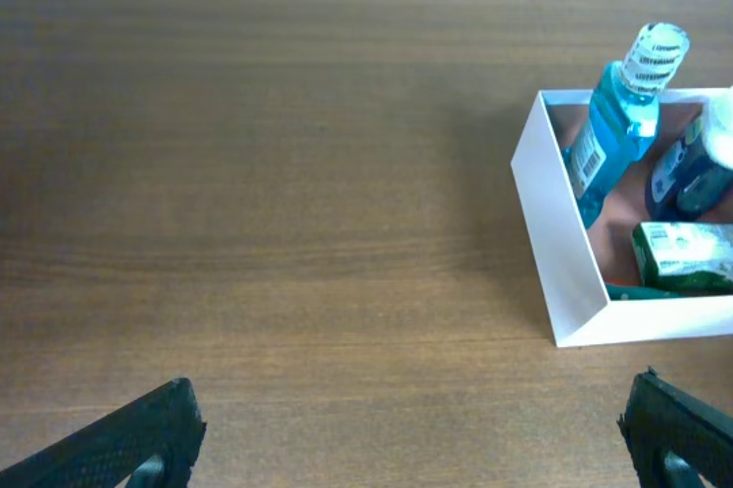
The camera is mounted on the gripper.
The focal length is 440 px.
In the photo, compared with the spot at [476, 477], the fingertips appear higher.
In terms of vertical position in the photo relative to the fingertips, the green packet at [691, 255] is further up.
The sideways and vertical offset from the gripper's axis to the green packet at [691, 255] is 23.1 cm right and 9.7 cm down.
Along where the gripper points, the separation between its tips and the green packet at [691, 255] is 25.6 cm.
